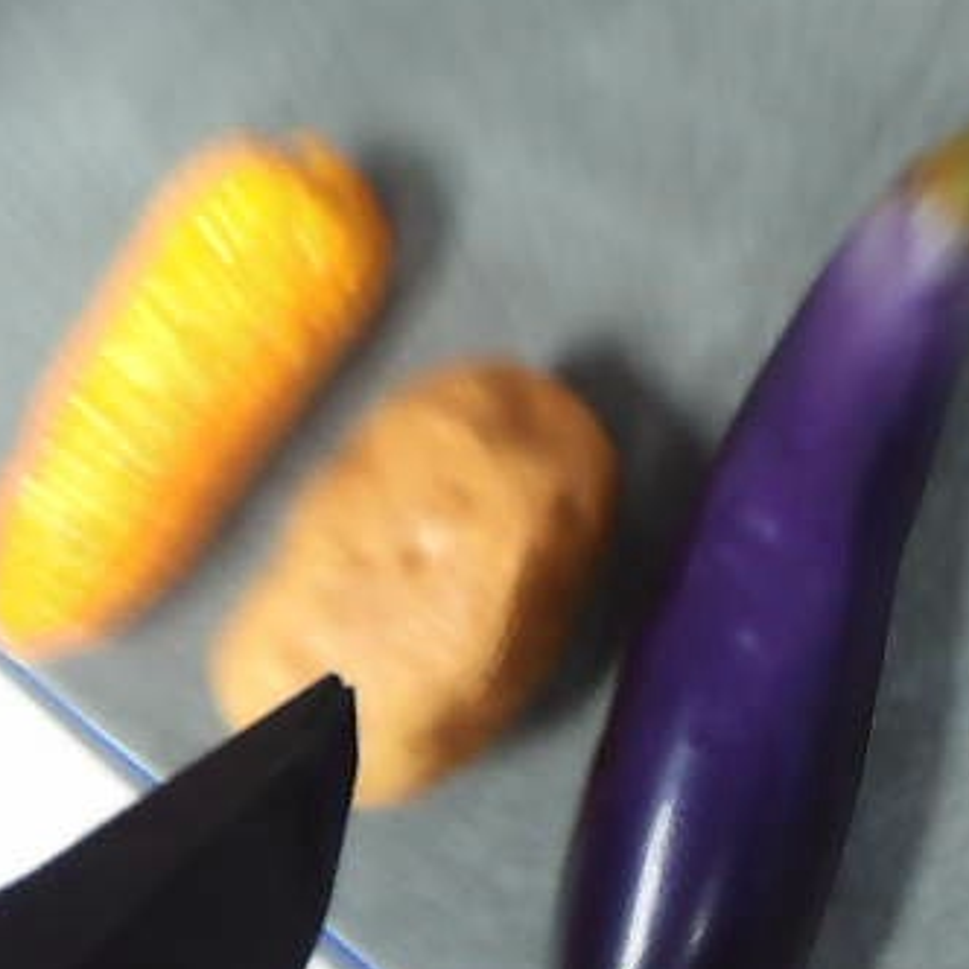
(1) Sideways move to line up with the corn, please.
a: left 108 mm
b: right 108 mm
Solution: a
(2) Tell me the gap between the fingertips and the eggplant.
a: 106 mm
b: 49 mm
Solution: a
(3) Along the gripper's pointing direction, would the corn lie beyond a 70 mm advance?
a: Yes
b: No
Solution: a
